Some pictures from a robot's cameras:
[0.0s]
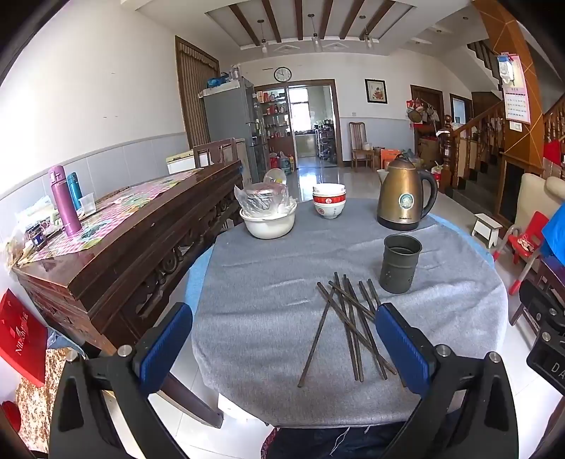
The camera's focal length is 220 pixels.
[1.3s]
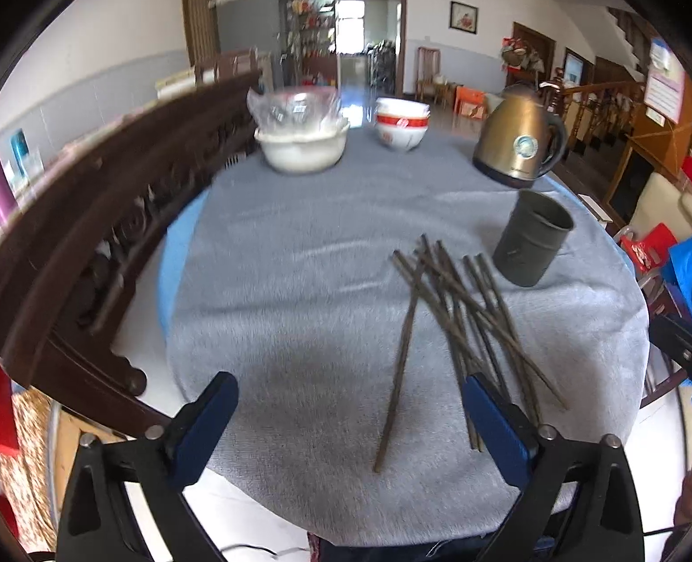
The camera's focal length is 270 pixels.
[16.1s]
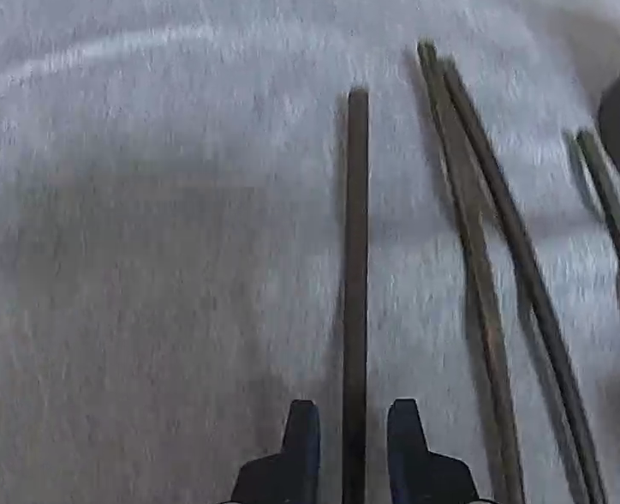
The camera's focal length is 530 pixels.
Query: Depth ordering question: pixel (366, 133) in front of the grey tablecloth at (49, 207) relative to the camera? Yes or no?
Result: no
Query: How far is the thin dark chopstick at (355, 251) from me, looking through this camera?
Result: roughly 16.0 cm
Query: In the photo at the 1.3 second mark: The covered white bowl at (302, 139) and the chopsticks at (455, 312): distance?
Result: roughly 34.0 cm
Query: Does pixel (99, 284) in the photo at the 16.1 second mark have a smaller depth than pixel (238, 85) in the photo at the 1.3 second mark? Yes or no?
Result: yes
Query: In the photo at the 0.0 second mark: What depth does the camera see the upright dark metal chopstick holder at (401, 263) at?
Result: roughly 35.4 cm
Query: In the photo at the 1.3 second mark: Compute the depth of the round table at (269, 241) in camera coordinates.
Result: roughly 33.5 cm
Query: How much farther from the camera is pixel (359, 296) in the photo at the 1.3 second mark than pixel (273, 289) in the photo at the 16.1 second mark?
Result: 12.2 cm
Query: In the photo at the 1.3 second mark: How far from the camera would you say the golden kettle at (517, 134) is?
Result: roughly 38.4 cm
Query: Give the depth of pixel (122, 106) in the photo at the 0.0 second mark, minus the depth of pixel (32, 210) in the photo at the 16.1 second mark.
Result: 96.6 cm
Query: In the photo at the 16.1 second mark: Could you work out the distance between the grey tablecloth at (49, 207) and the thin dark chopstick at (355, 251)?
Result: roughly 9.7 cm
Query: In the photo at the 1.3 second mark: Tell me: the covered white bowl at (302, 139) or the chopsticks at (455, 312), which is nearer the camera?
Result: the chopsticks
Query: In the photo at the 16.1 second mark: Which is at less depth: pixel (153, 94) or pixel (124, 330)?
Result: pixel (124, 330)
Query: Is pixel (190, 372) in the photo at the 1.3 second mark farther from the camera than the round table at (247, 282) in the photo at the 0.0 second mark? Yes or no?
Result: no
